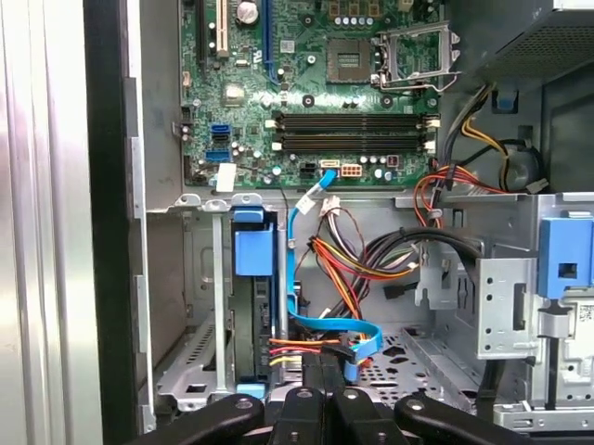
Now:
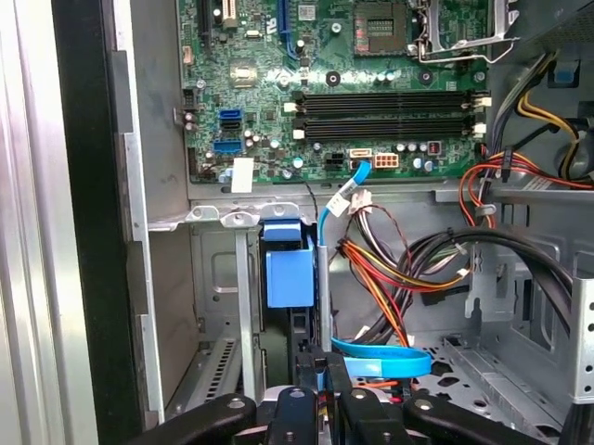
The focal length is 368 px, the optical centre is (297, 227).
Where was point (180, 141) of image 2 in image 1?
[177, 149]
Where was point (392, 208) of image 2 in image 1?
[358, 211]
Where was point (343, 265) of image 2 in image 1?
[313, 260]
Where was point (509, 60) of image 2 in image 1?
[456, 89]
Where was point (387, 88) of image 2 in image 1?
[354, 110]
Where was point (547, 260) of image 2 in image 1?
[472, 253]
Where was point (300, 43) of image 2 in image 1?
[280, 71]
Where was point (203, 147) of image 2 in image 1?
[197, 156]
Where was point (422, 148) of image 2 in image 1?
[382, 161]
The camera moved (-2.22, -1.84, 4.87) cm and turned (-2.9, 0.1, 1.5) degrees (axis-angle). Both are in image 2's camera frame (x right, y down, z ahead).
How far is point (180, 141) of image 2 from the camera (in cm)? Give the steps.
Same point in image 1: (177, 149)
Lens distortion: small
Corrected for the turn = (177, 149) rotated by (2.9, -0.1, -1.5) degrees = (173, 132)
Disparity in y = 132 - 141 = -9 px, too small to triangulate
Depth by eye: about 28.9 cm
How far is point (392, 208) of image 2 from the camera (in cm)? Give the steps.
Same point in image 1: (358, 211)
Lens distortion: small
Corrected for the turn = (358, 211) rotated by (2.9, -0.1, -1.5) degrees = (357, 191)
Disparity in x = 357 - 392 = -35 px
Pixels from centre = 357 - 297 = 60 px
Depth = (focal length * move right - pixels from centre * move ahead) / disparity = (368 * (-2.22) - 60 * 4.87) / (-35) = (-816.96 - 292.2) / (-35) = -1109.16 / (-35) = 31.7 cm
